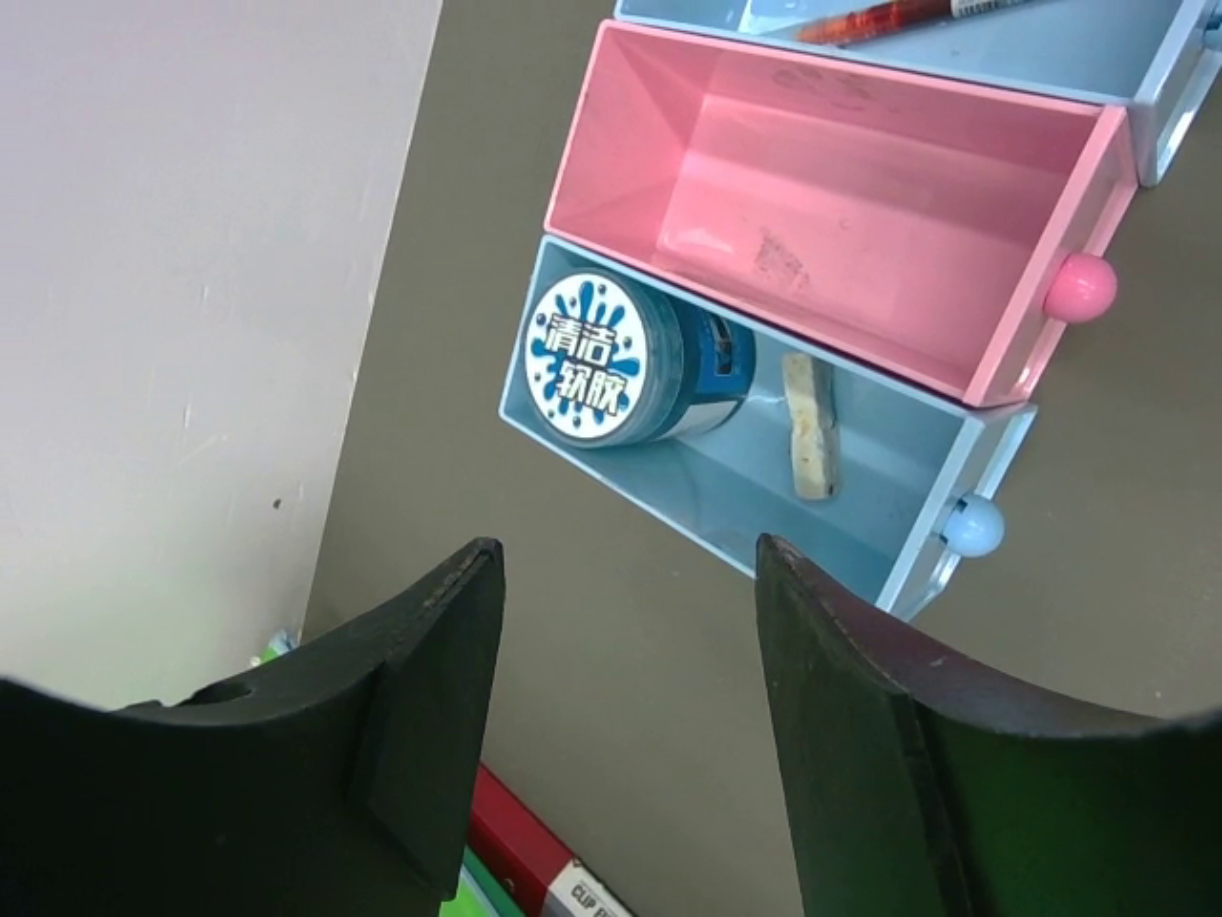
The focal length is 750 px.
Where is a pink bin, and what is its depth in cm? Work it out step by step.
Pixel: (919, 224)
Edge pixels: (560, 173), (1110, 267)
Apparent size = √((1110 − 560)² + (267 − 173)²) = 558 px
Actual size ≈ 18.0 cm
Distance from the camera = focal length × actual size / apparent size = 750 × 18.0 / 558 = 24.2 cm
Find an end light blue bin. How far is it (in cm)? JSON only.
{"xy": [1121, 42], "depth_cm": 22.4}
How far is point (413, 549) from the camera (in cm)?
45.1
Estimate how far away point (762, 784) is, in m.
0.319
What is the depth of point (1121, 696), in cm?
23.8
